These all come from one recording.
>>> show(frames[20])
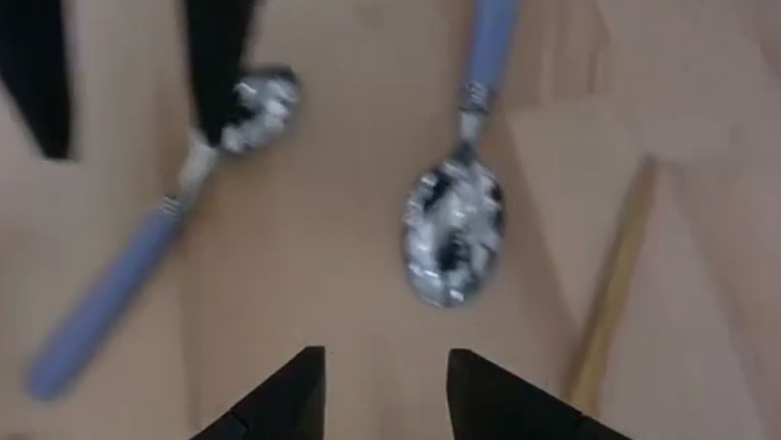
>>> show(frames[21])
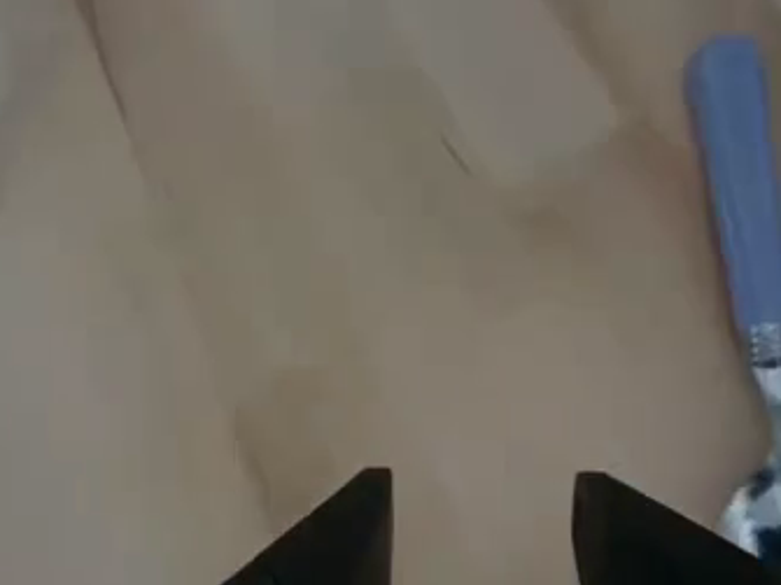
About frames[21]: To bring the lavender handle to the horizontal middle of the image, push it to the left.
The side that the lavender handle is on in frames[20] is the left.
